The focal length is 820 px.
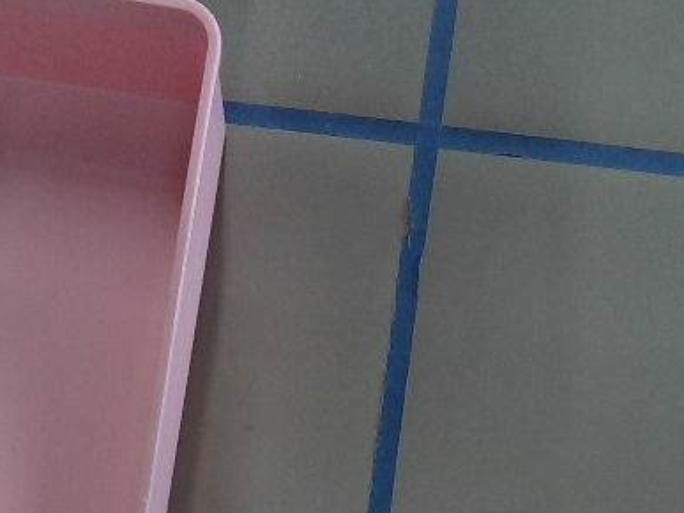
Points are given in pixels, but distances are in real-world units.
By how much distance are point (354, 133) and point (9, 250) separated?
16.5 centimetres

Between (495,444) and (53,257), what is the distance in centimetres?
21.6

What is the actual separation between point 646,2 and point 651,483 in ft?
0.700

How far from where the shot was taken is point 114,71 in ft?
1.125

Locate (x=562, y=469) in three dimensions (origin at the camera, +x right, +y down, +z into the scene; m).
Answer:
(0.098, 0.095, 0.367)

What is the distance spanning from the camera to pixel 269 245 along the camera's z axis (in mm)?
369

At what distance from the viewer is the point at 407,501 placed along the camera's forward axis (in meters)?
0.364

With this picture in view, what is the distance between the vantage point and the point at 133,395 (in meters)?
0.361

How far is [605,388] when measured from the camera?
1.214 feet

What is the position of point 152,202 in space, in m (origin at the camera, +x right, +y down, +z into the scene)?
(-0.086, -0.024, 0.366)

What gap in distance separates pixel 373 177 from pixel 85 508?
0.199 metres

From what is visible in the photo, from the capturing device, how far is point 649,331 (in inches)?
14.66

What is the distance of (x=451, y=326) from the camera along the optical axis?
0.370 m

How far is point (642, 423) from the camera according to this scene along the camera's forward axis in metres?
0.370

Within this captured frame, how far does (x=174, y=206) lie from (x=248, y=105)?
2.23 inches

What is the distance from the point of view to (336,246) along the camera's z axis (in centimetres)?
37.0

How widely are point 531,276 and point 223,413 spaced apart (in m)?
0.151

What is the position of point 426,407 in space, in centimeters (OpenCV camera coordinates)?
(3.8, 6.8, 36.7)
